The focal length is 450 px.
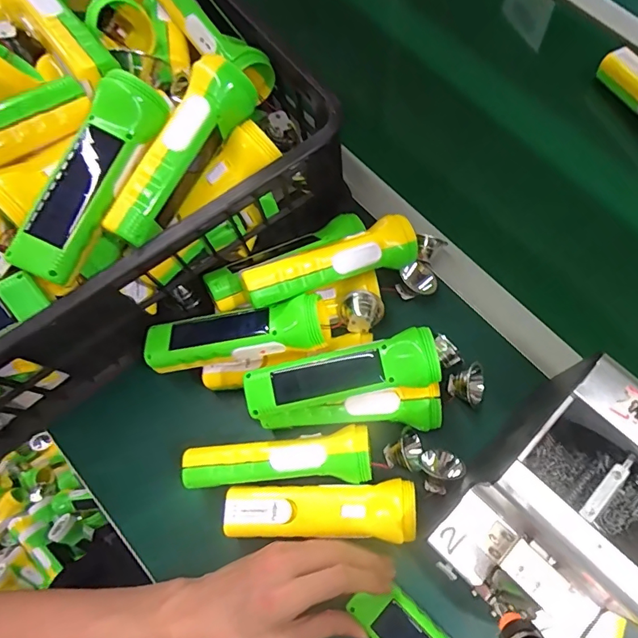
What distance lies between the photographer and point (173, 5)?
545mm

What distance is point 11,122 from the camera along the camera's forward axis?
1.242 feet

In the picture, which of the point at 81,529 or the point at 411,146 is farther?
the point at 411,146

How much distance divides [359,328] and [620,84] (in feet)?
1.527

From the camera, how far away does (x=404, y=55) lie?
1088 mm

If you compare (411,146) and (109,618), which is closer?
(109,618)

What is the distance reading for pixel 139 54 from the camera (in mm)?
401

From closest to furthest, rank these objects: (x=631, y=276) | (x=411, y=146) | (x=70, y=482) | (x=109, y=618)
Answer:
(x=109, y=618)
(x=631, y=276)
(x=70, y=482)
(x=411, y=146)

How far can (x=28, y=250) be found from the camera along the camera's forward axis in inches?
13.85

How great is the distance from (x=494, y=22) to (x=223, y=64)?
955 mm

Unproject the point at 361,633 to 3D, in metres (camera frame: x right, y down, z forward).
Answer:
(0.036, 0.253, 0.349)

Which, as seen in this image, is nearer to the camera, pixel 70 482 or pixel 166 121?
pixel 166 121

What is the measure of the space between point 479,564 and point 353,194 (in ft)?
1.275

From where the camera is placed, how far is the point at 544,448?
357mm

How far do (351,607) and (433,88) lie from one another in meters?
1.219

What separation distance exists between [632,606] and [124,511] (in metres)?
0.422

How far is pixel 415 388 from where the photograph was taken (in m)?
0.392

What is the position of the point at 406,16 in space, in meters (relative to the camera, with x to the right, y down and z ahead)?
(0.194, -0.650, 0.991)

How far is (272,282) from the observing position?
40.4 cm

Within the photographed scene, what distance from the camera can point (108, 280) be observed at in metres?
0.368

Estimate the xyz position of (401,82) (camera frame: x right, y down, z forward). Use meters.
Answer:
(0.215, -0.595, 1.152)

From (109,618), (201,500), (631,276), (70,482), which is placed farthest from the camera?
(70,482)

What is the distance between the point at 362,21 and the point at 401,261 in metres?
0.782
